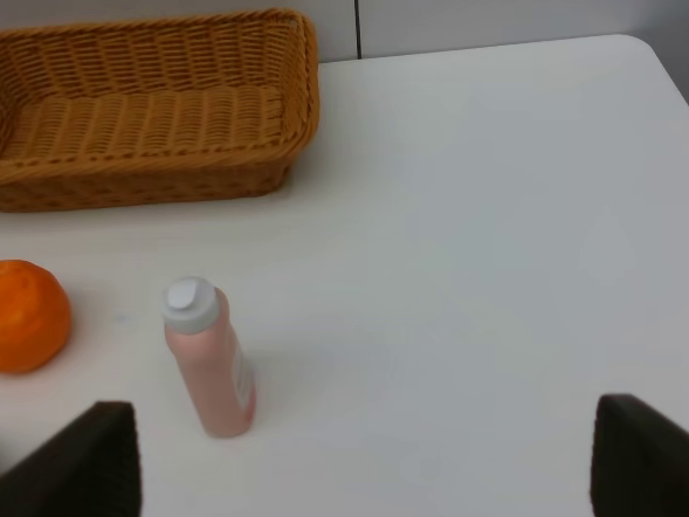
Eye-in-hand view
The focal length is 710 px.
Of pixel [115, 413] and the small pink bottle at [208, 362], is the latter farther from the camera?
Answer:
yep
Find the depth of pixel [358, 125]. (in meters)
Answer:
Roughly 0.614 m.
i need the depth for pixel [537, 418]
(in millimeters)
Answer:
Pixel [537, 418] sits about 419 mm away.
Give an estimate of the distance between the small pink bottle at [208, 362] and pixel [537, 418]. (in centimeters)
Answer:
19.5 cm or so.
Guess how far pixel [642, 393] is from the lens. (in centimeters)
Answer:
The depth is 42.6 cm.
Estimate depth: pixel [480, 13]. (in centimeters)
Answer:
Maybe 66.0 cm.
